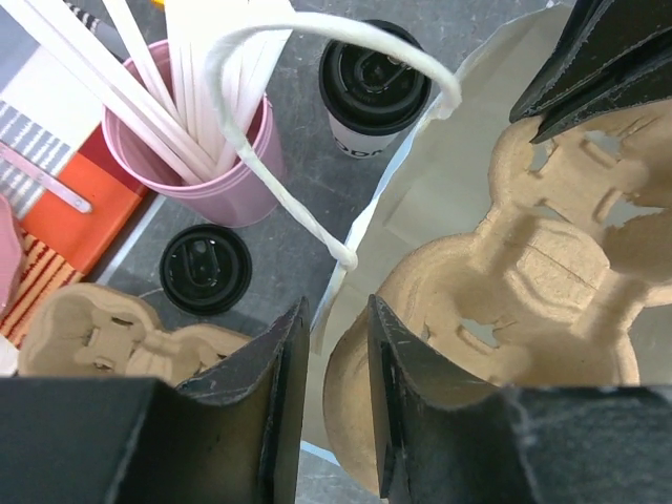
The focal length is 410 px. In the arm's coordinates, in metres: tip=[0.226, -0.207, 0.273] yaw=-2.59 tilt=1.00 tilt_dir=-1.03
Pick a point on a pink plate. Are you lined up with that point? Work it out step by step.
Pink plate: at (11, 235)
Where the gripper would land, going straight down: (339, 303)
Error right in the image ≈ -0.313 m
Error up in the image ≈ 0.066 m
Image right, in the arm's axes = (cos(yaw), sin(yaw)) = (cos(-2.59), sin(-2.59)) = (-0.852, -0.524)
Image up, in the arm's axes = (-sin(yaw), cos(yaw)) = (0.524, -0.852)
Move = error right × image right + error up × image up = -0.313 × (-0.852, -0.524) + 0.066 × (0.524, -0.852) = (0.301, 0.108) m
Target = tip + move = (0.226, -0.207) + (0.301, 0.108) = (0.527, -0.099) m
Distance to move = √(0.301² + 0.108²) = 0.320 m
Lined up (within 0.02 m)? 0.320 ≥ 0.02, so no
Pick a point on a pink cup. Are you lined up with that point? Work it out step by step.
Pink cup: at (234, 200)
Where the gripper would land, going straight down: (339, 303)
Error right in the image ≈ -0.080 m
Error up in the image ≈ 0.080 m
Image right, in the arm's axes = (cos(yaw), sin(yaw)) = (cos(-2.59), sin(-2.59)) = (-0.852, -0.524)
Image up, in the arm's axes = (-sin(yaw), cos(yaw)) = (0.524, -0.852)
Move = error right × image right + error up × image up = -0.080 × (-0.852, -0.524) + 0.080 × (0.524, -0.852) = (0.110, -0.026) m
Target = tip + move = (0.226, -0.207) + (0.110, -0.026) = (0.336, -0.233) m
Distance to move = √(0.110² + (-0.026)²) = 0.113 m
Lined up (within 0.02 m)? 0.113 ≥ 0.02, so no
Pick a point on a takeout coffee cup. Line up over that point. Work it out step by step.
Takeout coffee cup: at (374, 95)
Where the gripper would land, going straight down: (339, 303)
Error right in the image ≈ 0.027 m
Error up in the image ≈ 0.155 m
Image right, in the arm's axes = (cos(yaw), sin(yaw)) = (cos(-2.59), sin(-2.59)) = (-0.852, -0.524)
Image up, in the arm's axes = (-sin(yaw), cos(yaw)) = (0.524, -0.852)
Move = error right × image right + error up × image up = 0.027 × (-0.852, -0.524) + 0.155 × (0.524, -0.852) = (0.058, -0.146) m
Target = tip + move = (0.226, -0.207) + (0.058, -0.146) = (0.284, -0.353) m
Distance to move = √(0.058² + (-0.146)²) = 0.157 m
Lined up already (within 0.02 m)? 0.157 ≥ 0.02, so no
